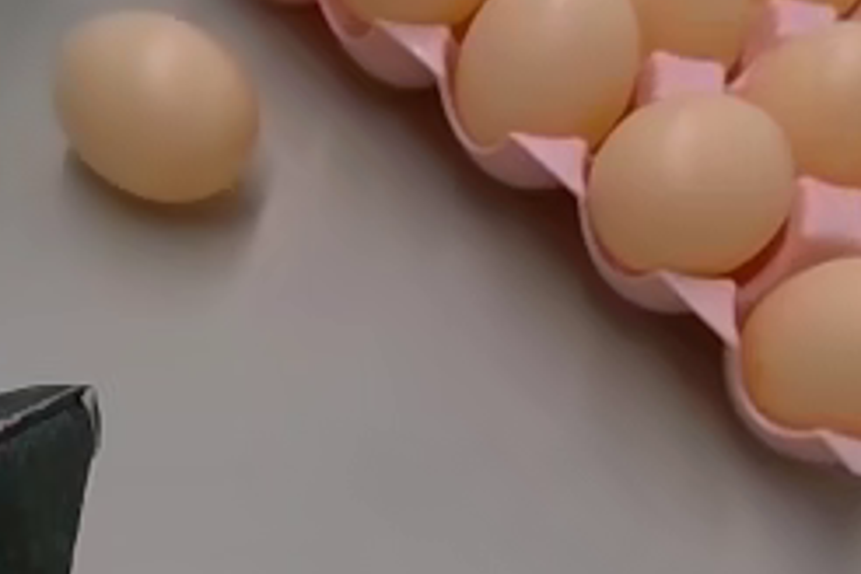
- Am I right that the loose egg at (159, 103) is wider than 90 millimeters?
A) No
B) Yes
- A
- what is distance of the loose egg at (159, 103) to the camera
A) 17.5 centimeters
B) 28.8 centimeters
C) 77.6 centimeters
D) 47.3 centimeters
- B
